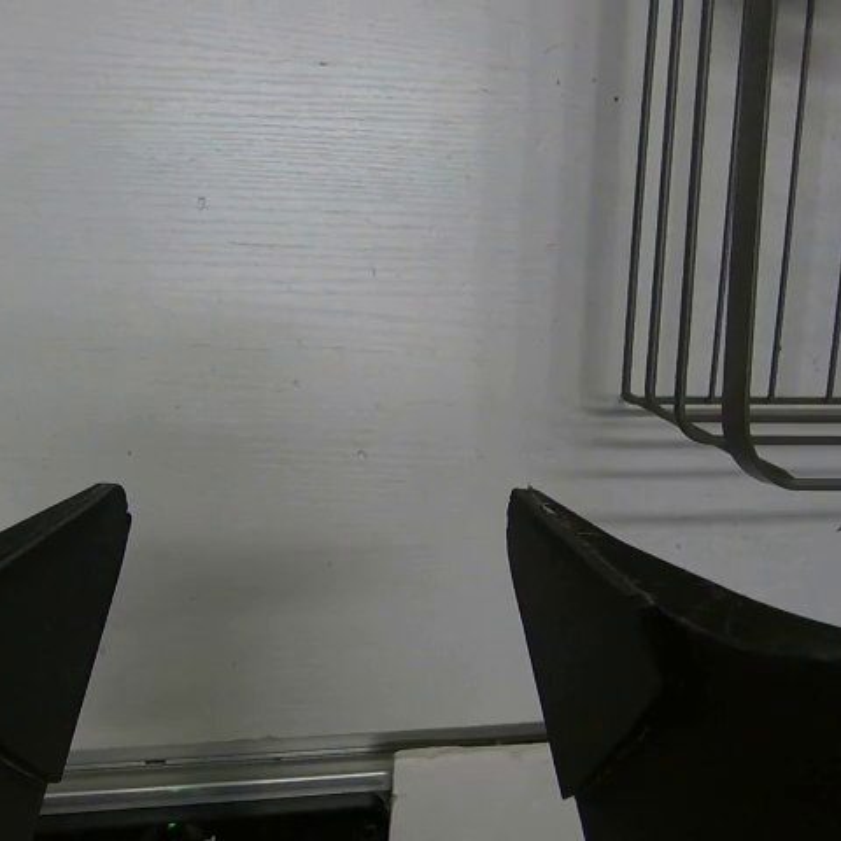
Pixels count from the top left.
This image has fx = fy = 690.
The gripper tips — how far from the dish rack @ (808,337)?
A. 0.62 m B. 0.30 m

B

